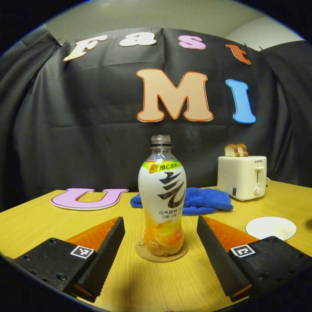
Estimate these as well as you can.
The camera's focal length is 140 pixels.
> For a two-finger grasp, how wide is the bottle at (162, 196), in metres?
0.05 metres
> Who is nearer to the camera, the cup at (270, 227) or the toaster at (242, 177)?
the cup
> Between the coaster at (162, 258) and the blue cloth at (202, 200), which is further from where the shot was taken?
the blue cloth
